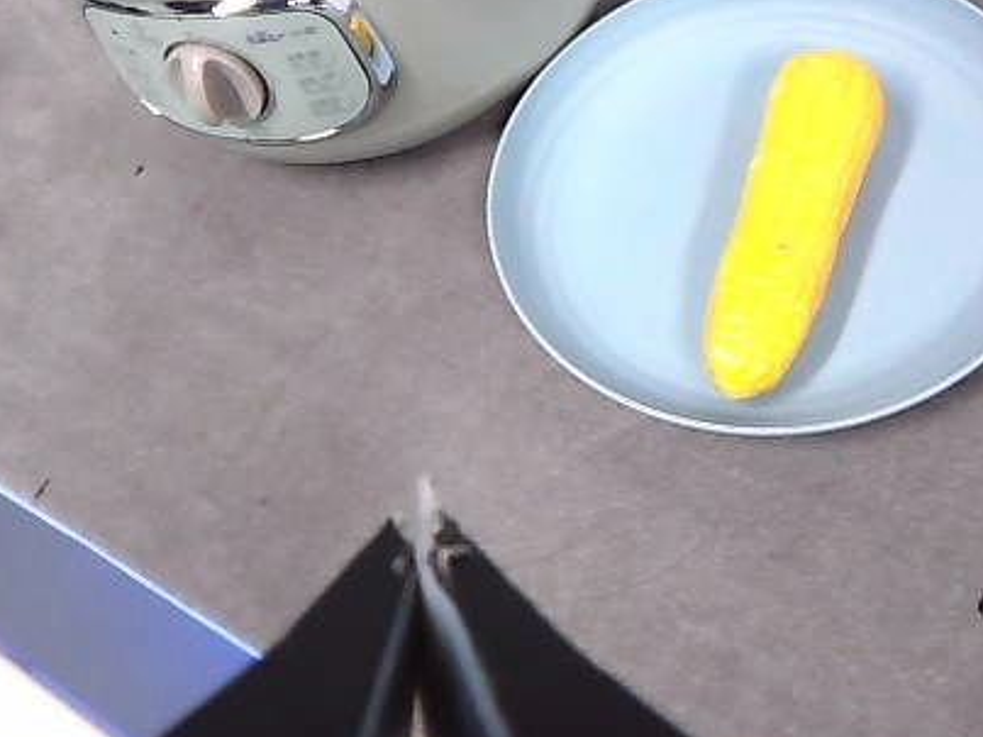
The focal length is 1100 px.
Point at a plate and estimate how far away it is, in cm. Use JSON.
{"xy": [615, 176], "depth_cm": 43.6}
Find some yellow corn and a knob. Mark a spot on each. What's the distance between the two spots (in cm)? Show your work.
Yellow corn: pixel (823, 125), depth: about 37.8 cm
Knob: pixel (215, 79), depth: about 40.1 cm
Difference in the image plane: about 21.3 cm
Depth difference = 40.1 - 37.8 = 2.3 cm
Distance = sqrt(difference in the image plane^2 + depth difference^2) = sqrt(21.3^2 + 2.3^2) = 21.4 cm
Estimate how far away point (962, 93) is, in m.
0.404
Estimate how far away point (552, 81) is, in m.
0.443
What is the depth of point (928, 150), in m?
0.403
